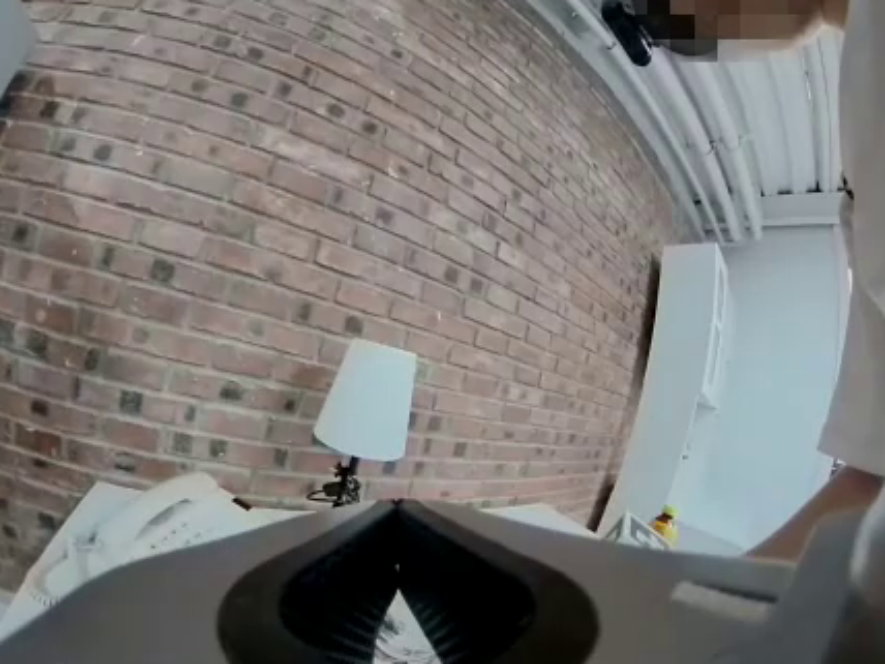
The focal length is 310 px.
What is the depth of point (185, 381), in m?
0.486
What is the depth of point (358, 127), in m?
0.574
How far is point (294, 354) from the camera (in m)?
0.574
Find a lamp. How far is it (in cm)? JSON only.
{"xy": [369, 406], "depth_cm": 47.0}
